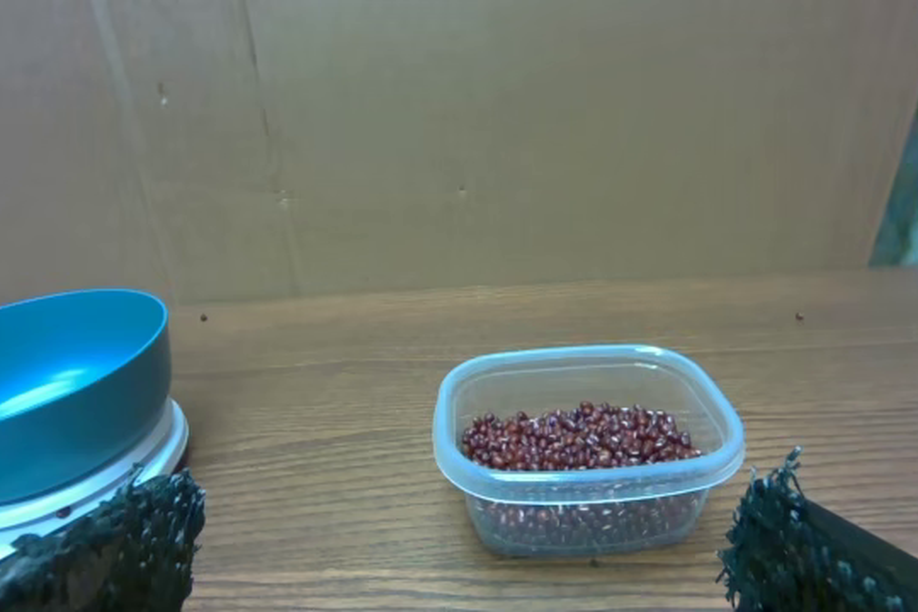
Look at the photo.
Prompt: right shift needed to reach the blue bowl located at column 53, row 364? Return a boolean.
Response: false

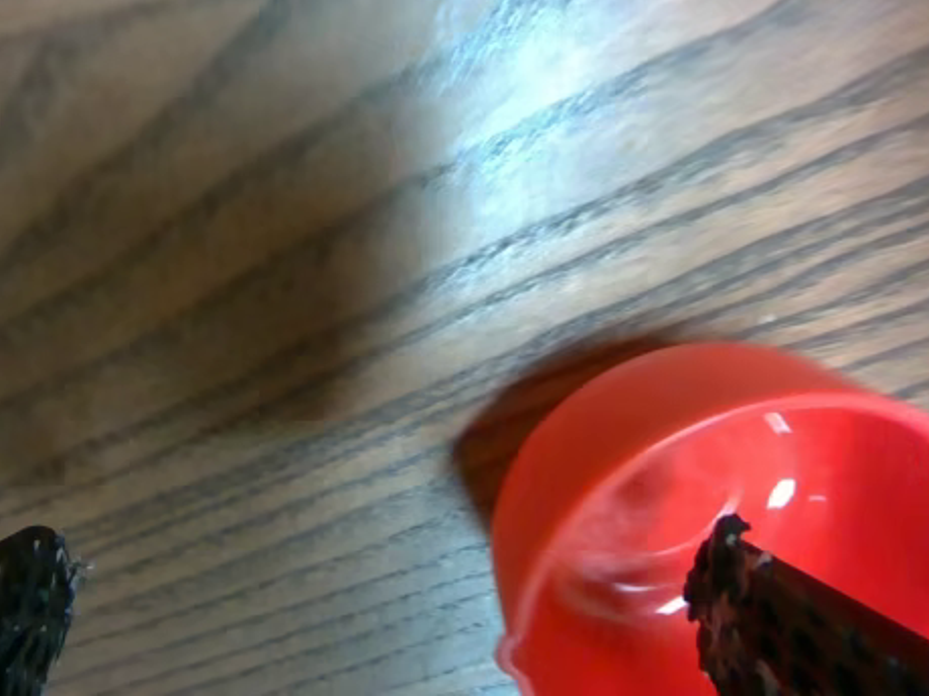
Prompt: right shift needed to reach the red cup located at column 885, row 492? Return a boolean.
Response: true

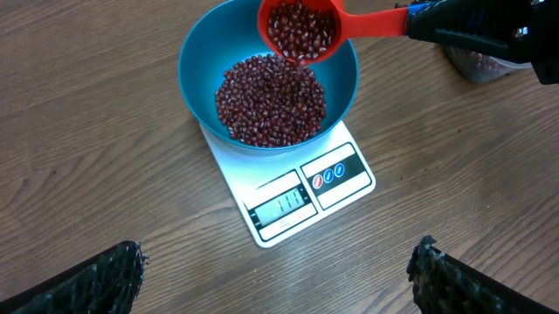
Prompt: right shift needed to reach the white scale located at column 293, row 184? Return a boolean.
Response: true

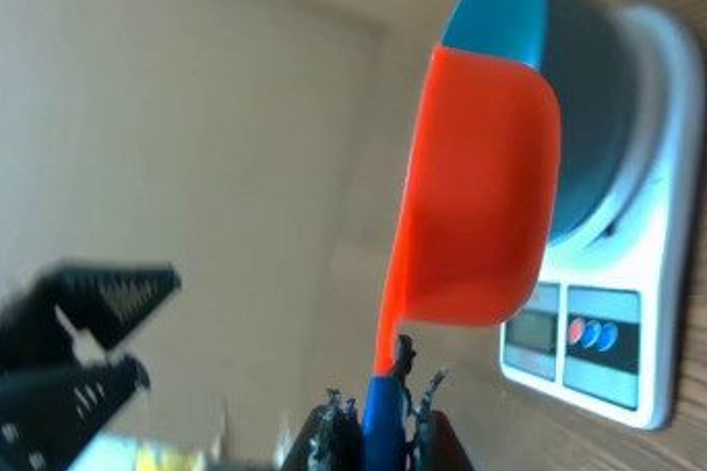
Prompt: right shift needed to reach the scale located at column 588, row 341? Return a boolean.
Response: true

